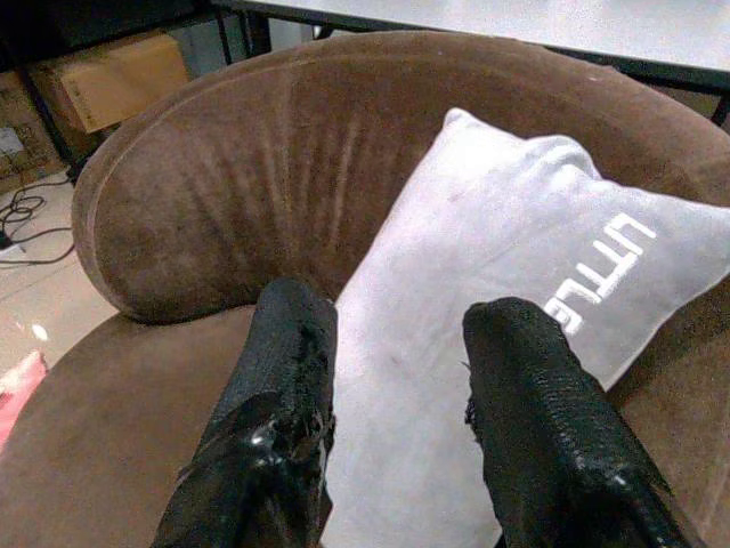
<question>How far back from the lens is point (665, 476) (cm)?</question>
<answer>28.9 cm</answer>
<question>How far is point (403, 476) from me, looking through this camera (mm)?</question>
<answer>338 mm</answer>
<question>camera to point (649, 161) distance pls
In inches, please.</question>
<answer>15.6 in</answer>
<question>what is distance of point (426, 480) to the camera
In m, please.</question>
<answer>0.332 m</answer>
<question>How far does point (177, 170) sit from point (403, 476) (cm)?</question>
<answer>49.8 cm</answer>
